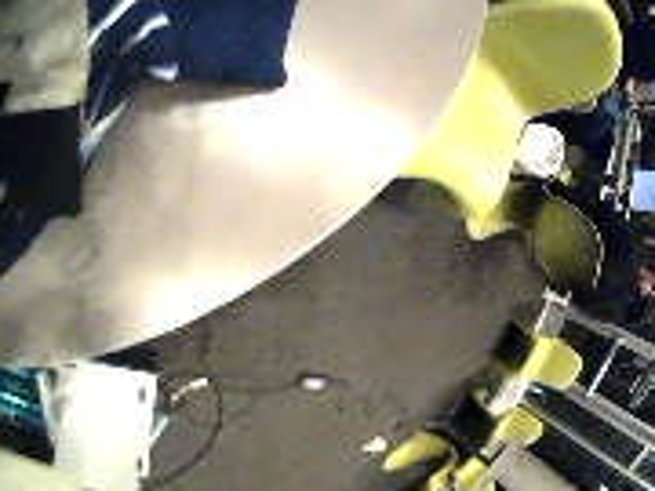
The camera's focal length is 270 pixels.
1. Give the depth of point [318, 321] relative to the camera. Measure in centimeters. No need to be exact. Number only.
121
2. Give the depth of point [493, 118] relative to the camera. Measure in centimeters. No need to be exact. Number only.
70
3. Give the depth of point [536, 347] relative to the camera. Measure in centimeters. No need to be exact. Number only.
184
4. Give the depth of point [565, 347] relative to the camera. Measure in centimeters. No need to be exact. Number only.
184
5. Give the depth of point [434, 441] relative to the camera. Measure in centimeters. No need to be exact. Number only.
188
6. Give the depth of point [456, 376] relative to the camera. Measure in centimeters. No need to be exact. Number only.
199
